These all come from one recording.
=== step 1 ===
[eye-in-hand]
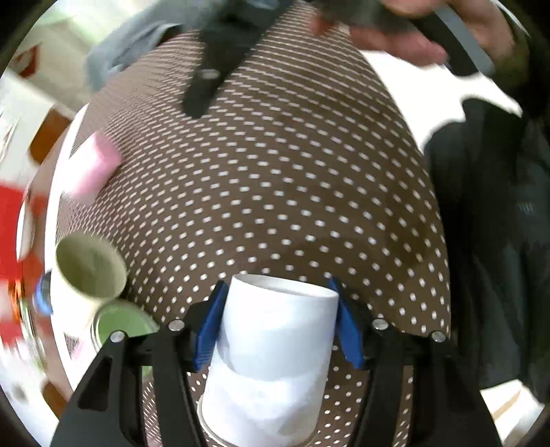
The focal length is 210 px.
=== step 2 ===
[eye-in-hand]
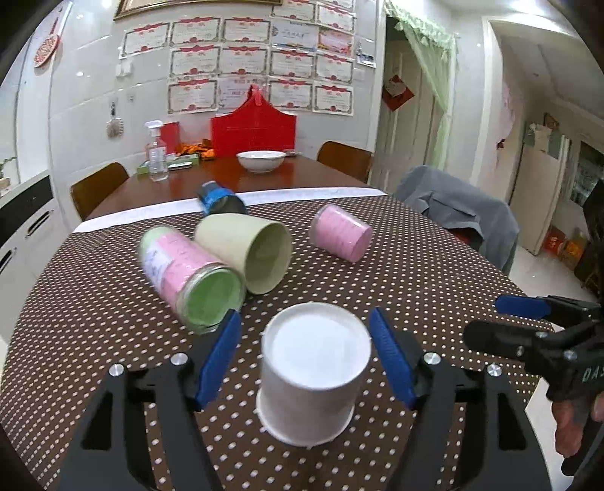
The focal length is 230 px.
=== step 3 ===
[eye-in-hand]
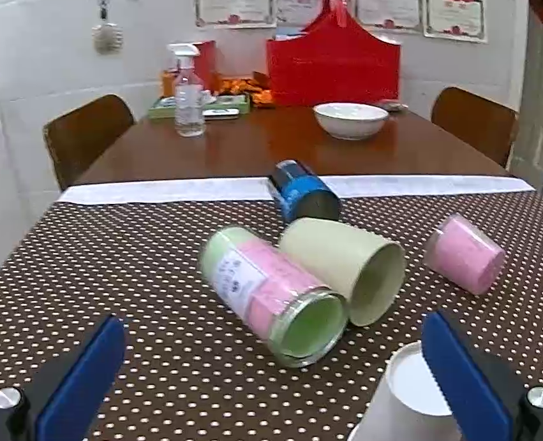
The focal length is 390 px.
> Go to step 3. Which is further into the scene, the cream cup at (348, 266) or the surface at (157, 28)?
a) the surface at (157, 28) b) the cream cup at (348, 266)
a) the surface at (157, 28)
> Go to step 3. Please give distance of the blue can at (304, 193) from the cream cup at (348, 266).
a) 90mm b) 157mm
b) 157mm
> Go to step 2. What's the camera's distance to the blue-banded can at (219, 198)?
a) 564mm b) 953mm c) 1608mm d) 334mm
d) 334mm
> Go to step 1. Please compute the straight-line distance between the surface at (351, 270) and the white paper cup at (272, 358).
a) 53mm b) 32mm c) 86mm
c) 86mm
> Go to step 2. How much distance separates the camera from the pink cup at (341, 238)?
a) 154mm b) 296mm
b) 296mm
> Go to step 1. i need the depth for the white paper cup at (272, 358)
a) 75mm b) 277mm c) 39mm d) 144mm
a) 75mm
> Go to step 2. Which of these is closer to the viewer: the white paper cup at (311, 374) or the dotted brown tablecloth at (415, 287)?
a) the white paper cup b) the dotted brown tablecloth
a) the white paper cup
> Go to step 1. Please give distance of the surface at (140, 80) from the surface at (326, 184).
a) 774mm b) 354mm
b) 354mm
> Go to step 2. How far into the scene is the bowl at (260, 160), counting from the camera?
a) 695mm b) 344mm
a) 695mm
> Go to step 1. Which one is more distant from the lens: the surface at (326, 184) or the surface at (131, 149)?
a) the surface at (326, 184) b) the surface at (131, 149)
b) the surface at (131, 149)
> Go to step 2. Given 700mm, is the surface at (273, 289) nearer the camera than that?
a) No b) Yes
b) Yes
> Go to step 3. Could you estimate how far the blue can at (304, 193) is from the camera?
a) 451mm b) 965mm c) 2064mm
a) 451mm
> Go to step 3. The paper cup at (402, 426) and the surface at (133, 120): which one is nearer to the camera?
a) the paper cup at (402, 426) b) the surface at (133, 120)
a) the paper cup at (402, 426)
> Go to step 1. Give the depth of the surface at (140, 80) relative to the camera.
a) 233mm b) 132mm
a) 233mm
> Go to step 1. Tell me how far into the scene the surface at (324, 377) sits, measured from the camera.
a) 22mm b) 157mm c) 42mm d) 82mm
d) 82mm
